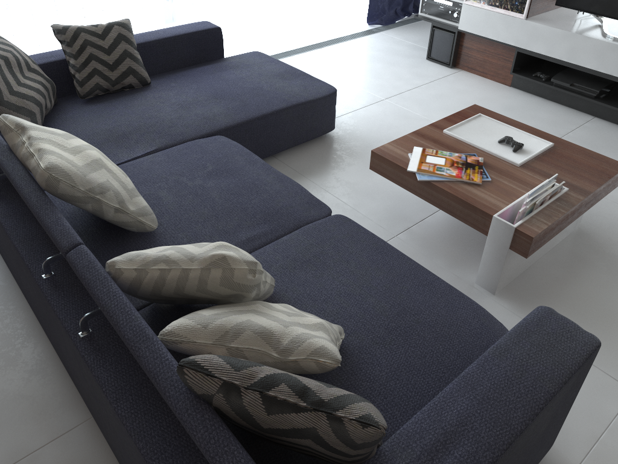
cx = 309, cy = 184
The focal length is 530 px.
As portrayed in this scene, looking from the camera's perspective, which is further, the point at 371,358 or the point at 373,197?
the point at 373,197

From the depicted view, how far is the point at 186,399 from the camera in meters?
1.03

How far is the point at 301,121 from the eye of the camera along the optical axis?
2.98 metres

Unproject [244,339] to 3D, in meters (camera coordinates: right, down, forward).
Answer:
(-0.14, 0.34, 1.18)

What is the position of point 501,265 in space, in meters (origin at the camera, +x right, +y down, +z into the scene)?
(0.74, 0.31, 2.05)

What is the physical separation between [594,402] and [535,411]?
77 cm

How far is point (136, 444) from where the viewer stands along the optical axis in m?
1.13

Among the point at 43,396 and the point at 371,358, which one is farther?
the point at 43,396

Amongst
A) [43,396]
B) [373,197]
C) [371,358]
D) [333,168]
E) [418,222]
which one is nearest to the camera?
[371,358]

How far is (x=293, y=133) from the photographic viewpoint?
2.98 meters

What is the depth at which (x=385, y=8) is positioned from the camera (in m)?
5.12

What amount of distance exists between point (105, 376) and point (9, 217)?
2.61ft

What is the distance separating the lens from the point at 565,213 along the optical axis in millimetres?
2033

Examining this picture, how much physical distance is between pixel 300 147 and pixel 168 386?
2140mm

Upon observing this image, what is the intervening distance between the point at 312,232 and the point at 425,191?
0.57 metres

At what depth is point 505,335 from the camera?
1.32m

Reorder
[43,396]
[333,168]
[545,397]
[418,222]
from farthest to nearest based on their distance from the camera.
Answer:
[333,168] > [418,222] > [43,396] > [545,397]

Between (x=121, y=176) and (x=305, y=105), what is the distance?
132 centimetres

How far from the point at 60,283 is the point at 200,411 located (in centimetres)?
73

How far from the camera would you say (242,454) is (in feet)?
3.09

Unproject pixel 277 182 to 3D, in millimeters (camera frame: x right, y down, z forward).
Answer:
(-133, -9, 2236)

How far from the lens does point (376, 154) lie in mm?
2387
